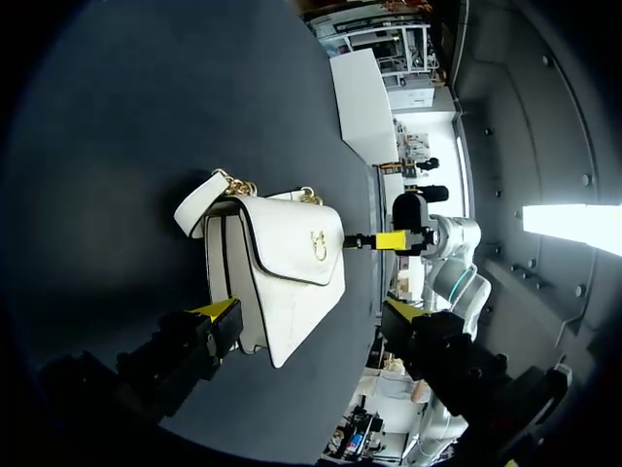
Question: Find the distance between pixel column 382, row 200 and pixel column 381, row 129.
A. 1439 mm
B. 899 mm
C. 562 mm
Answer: B

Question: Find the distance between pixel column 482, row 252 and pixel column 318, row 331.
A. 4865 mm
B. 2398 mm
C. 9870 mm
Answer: A

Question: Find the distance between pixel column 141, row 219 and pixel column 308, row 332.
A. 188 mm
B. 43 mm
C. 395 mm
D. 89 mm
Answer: A

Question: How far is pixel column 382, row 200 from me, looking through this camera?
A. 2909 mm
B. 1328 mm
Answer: B

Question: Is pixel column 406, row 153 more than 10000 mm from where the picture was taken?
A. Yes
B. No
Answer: B

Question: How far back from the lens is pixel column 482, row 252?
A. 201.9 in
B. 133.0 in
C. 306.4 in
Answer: B

